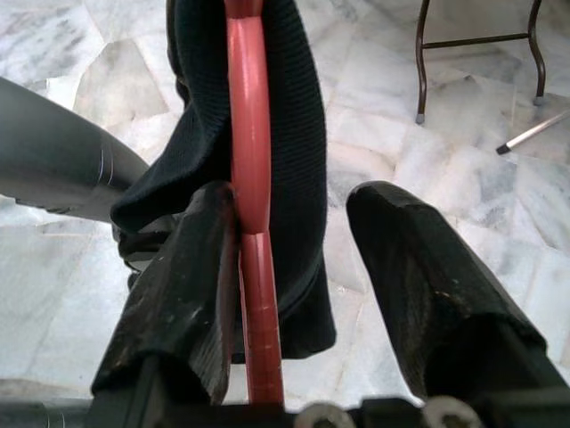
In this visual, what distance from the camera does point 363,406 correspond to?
67 mm

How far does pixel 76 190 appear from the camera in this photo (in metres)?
0.310

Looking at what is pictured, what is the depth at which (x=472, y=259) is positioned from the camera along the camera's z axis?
0.212ft

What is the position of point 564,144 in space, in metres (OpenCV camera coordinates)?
(0.916, -0.220, 1.168)

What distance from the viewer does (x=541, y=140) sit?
3.817 feet

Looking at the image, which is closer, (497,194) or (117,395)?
(117,395)

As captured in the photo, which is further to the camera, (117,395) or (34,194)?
(34,194)

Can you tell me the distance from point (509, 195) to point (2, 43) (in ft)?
5.273

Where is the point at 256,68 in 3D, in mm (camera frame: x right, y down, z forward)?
(-6, -30, 76)

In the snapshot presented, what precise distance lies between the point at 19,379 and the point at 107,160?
0.687 m

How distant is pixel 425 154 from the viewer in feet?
3.578

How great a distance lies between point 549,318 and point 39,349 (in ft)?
3.928

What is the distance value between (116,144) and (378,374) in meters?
0.726

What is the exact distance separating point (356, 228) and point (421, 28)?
1248 mm

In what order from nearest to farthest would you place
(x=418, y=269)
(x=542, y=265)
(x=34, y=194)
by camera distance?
(x=418, y=269), (x=34, y=194), (x=542, y=265)

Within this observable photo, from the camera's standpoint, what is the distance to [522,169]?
1.102 m

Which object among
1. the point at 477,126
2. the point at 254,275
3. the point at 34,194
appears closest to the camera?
the point at 254,275

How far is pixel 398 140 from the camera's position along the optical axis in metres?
1.106

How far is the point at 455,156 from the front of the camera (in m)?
1.101

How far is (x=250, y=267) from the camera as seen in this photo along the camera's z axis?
0.093 meters

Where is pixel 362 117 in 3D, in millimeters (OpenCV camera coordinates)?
(247, -297, 1134)

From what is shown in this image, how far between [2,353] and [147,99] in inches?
28.54
